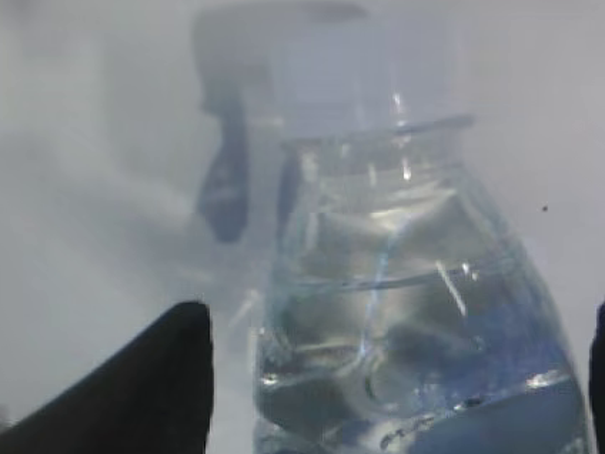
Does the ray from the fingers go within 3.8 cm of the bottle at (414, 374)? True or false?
true

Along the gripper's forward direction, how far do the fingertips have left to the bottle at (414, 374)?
I'd say 1.5 cm.

